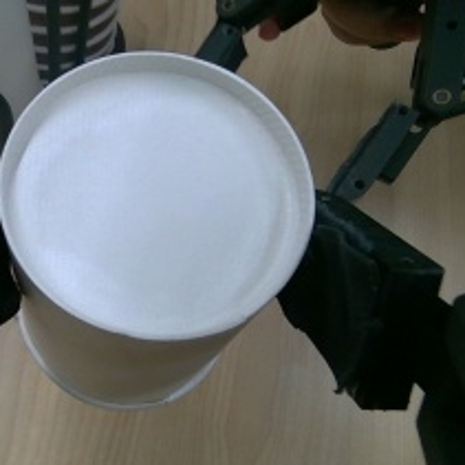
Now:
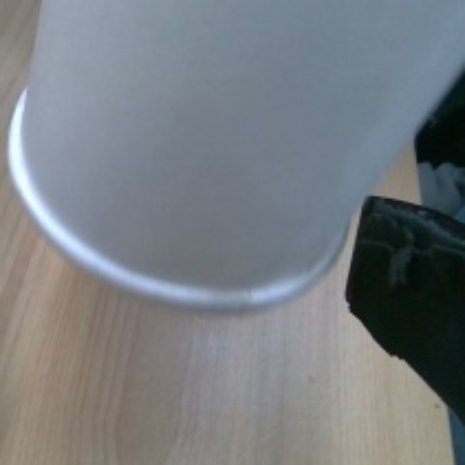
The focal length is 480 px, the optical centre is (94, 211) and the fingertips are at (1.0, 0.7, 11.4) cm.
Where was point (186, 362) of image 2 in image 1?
[275, 385]
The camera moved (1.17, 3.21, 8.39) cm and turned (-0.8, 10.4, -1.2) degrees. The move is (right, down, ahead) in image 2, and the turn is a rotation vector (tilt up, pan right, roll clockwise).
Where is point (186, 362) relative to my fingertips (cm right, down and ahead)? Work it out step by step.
Match in image 1: (275, 385)
Lens distortion: small, but the shift is too small to rely on once the turn is undone
Estimated depth ≈ 17.6 cm
Right of the camera = (x − centre x) × depth / focal length = (186 − 94) × 17.6 / 480 = 3.4 cm
Down from the camera = (y − centre y) × depth / focal length = (362 − 211) × 17.6 / 480 = 5.5 cm
Offset = (right, down, depth) − fingertips = (3.4, 5.5, 17.6) − (1.0, 0.7, 11.4) = (2.4, 4.8, 6.2) cm
Between the fingers? no
